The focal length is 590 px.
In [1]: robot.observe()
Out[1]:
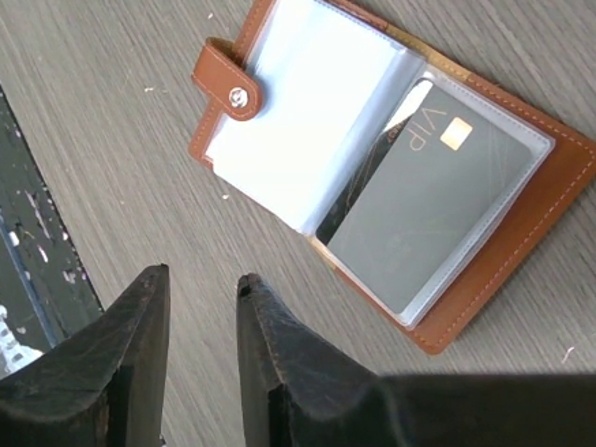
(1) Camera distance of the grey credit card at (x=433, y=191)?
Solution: about 0.246m
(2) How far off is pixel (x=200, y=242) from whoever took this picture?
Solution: about 0.330m
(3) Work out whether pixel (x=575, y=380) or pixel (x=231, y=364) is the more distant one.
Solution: pixel (x=231, y=364)
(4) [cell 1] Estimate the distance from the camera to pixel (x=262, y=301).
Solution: about 0.118m
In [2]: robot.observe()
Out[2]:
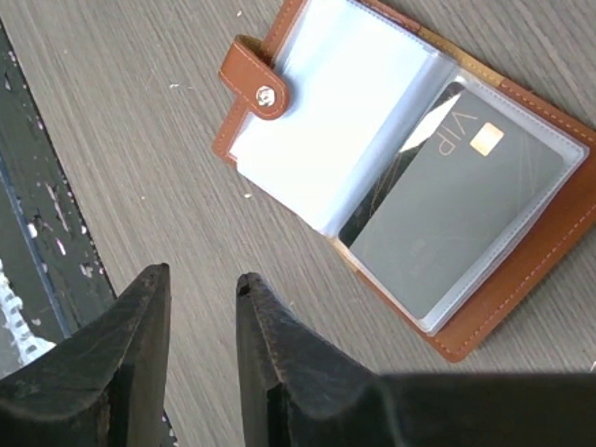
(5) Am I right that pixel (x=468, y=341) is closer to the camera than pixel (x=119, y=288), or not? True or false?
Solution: true
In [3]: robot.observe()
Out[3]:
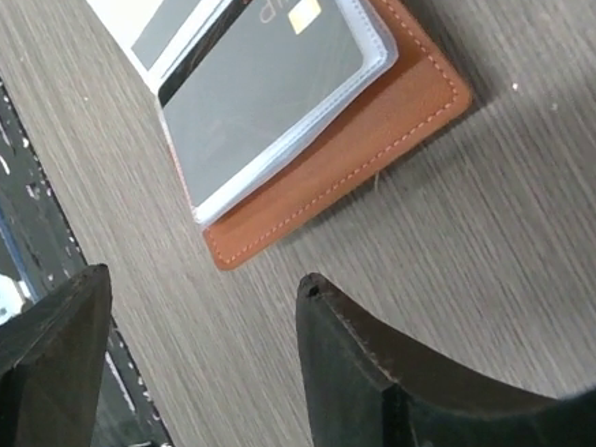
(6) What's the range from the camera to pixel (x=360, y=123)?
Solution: about 0.177m
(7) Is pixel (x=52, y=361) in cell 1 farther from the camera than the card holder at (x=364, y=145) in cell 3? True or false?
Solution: false
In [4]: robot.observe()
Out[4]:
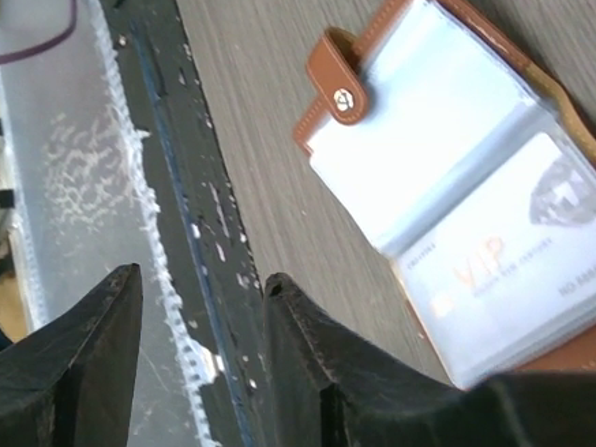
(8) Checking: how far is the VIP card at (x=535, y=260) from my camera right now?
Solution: about 0.216m
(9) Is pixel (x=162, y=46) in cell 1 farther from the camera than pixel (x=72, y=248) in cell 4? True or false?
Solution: false
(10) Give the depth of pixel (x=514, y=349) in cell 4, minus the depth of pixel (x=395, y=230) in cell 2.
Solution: -0.039m
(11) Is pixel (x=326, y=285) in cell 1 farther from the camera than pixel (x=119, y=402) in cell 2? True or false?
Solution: true
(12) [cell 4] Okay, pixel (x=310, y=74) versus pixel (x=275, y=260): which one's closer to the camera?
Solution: pixel (x=310, y=74)
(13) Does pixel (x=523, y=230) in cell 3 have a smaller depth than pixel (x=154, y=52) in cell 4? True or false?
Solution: true
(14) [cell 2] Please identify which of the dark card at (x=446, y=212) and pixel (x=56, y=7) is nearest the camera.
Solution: the dark card at (x=446, y=212)
